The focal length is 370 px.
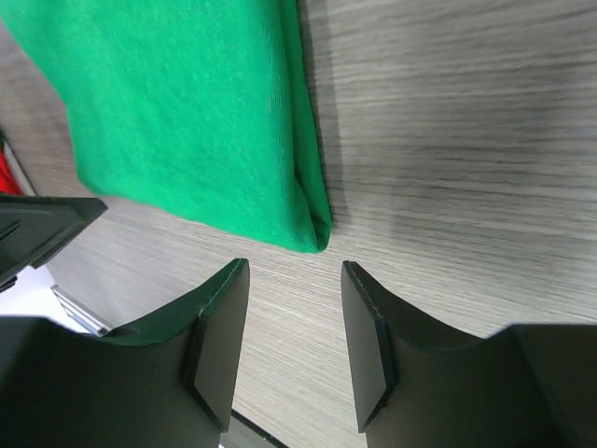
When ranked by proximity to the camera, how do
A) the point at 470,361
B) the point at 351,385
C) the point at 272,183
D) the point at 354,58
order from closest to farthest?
1. the point at 470,361
2. the point at 354,58
3. the point at 272,183
4. the point at 351,385

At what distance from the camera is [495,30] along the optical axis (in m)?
0.10

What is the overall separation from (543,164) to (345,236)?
86mm

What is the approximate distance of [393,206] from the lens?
0.488ft

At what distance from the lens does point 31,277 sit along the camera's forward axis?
0.72 meters

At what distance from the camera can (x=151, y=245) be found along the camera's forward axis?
0.32 metres

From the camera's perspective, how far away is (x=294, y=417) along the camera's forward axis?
1.033 feet

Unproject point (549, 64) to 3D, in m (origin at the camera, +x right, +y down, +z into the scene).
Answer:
(0.067, -0.042, 0.097)

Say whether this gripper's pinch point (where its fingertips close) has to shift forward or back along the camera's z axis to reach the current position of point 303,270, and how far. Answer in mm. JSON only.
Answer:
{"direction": "forward", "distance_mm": 56}

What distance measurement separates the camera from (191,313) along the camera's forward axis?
0.280ft

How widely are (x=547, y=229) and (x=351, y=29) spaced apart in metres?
0.09

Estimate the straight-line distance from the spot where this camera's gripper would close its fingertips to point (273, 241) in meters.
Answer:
0.04

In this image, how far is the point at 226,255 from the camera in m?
0.25

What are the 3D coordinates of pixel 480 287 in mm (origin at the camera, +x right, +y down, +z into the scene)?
(71, 25, 142)

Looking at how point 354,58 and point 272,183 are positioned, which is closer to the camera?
point 354,58

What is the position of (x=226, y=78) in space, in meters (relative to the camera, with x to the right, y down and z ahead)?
(-0.030, -0.059, 0.149)

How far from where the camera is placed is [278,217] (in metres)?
0.17

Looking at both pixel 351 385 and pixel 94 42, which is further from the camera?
pixel 351 385

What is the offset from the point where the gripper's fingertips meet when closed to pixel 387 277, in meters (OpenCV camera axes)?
(0.043, 0.007, 0.020)

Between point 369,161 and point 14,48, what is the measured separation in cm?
32.3

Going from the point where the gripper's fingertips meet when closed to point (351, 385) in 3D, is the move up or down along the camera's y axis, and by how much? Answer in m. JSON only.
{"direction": "down", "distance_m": 0.086}

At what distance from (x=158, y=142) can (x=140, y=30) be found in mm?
55

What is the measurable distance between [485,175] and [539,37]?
0.04 meters

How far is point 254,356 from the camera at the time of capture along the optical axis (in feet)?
0.99

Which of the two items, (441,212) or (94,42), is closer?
(441,212)

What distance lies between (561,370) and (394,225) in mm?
122

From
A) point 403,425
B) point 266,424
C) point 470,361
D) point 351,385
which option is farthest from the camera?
point 266,424
